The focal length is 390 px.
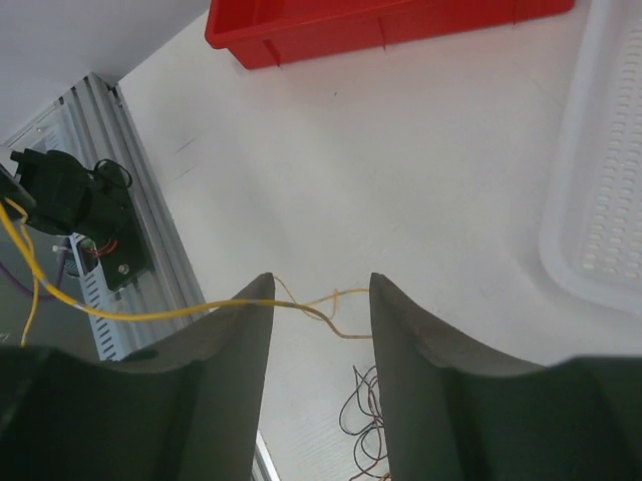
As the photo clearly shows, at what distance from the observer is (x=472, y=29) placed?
46.9cm

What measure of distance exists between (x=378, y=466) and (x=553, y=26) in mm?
510

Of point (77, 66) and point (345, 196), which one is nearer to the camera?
point (345, 196)

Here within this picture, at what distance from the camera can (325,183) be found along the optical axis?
474 mm

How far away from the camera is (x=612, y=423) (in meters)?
0.03

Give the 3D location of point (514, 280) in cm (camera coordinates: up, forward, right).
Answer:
(-3.9, 38.4, 18.5)

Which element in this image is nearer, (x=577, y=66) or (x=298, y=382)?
(x=577, y=66)

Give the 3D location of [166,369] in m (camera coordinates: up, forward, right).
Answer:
(-0.021, 0.064, -0.026)

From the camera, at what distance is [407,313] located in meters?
0.11

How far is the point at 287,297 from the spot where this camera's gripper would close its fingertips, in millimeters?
306

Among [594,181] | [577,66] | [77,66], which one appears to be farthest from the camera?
[77,66]

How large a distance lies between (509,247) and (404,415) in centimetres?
34.8

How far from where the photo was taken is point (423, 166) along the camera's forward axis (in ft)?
1.46

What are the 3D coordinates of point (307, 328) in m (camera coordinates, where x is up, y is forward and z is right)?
(-0.097, 0.432, -0.021)

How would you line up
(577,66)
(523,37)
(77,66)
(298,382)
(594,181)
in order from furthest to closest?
(77,66) → (523,37) → (298,382) → (594,181) → (577,66)

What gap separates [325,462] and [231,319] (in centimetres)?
35.4

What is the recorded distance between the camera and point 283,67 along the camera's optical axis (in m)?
0.54

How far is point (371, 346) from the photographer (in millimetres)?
406

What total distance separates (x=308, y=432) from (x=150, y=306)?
0.26 metres

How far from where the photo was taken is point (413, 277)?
1.356ft

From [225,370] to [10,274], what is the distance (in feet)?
2.28

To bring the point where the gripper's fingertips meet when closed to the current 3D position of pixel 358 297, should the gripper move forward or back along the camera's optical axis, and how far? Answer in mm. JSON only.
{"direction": "forward", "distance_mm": 275}

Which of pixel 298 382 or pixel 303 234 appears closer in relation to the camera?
pixel 298 382

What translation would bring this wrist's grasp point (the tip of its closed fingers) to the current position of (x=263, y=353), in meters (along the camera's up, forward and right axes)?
(-0.021, -0.016, -0.020)

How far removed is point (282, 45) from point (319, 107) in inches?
3.57

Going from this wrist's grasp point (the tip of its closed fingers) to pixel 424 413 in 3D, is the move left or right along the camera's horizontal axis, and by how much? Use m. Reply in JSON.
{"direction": "right", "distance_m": 0.020}

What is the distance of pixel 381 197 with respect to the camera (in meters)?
0.45
